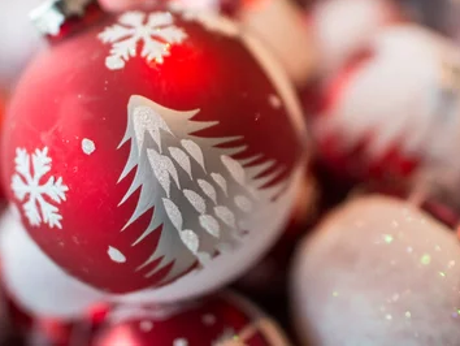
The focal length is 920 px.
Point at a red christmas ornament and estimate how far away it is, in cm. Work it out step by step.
Pixel: (150, 148)
Opposite edges: (38, 24), (259, 255)
Span in the image = sqrt((259 - 38)^2 + (255 - 24)^2) = 320 px
Real span: about 8.7 cm
Distance = focal length * real span / span in the image = 920 * 8.7 / 320 = 25.0 cm
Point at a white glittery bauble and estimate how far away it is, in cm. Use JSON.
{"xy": [412, 104], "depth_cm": 32.0}
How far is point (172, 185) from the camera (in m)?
0.243
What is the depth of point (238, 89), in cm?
25.3
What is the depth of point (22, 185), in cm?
25.5
